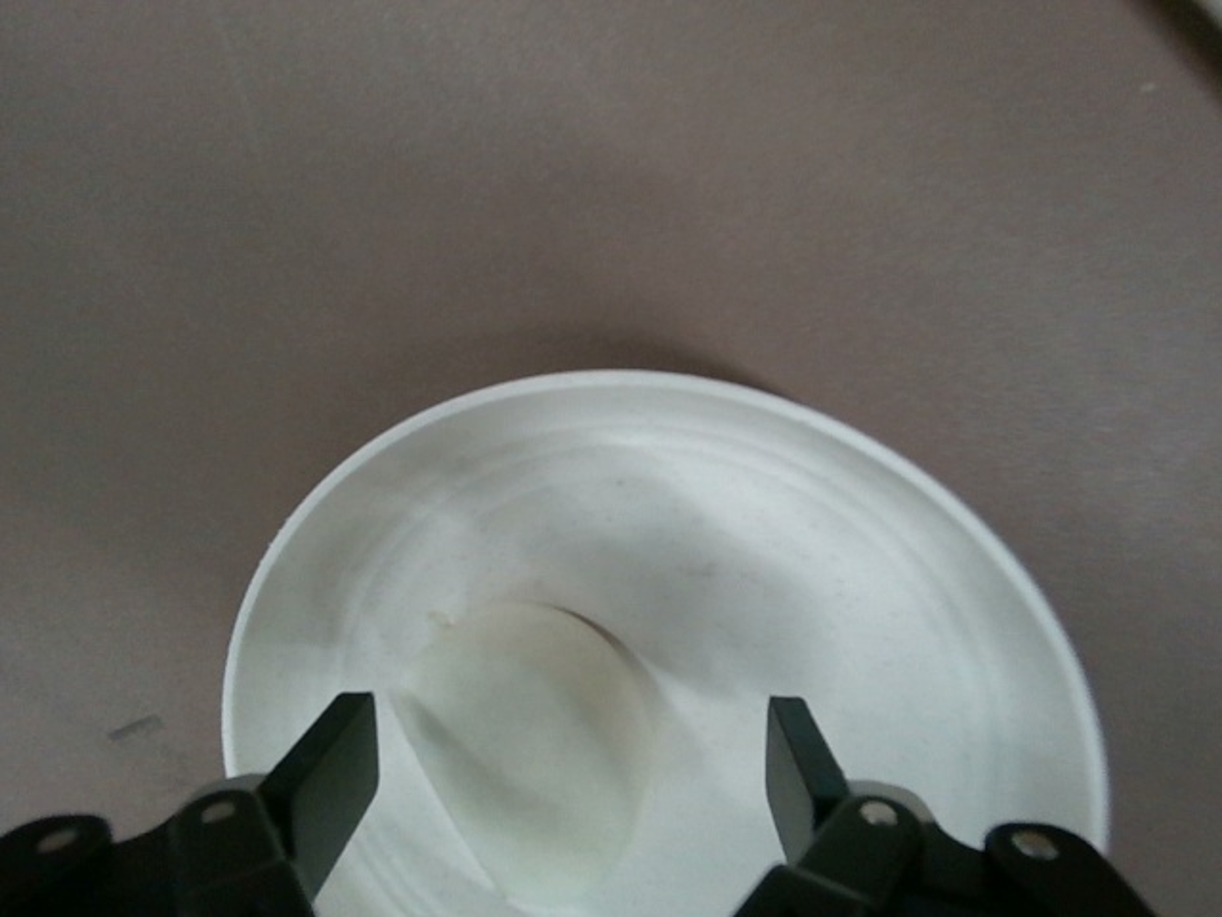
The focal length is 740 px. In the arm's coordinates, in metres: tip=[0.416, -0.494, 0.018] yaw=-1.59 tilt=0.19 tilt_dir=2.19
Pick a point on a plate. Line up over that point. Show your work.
Plate: at (757, 549)
Spot straight below the gripper: (570, 746)
Offset right in the picture ≈ 0.040 m
Offset up in the picture ≈ 0.042 m
Picture right, in the arm's axes = (cos(yaw), sin(yaw)) = (cos(-1.59), sin(-1.59)) = (-0.019, -1.000)
Picture up, in the arm's axes = (-sin(yaw), cos(yaw)) = (1.000, -0.019)
Move = offset right × picture right + offset up × picture up = 0.040 × (-0.019, -1.000) + 0.042 × (1.000, -0.019) = (0.041, -0.041) m
New position = tip + move = (0.416, -0.494) + (0.041, -0.041) = (0.457, -0.535) m
Length of the move = √(0.041² + (-0.041)²) = 0.058 m
Lined up already (within 0.02 m)? 0.058 ≥ 0.02, so no
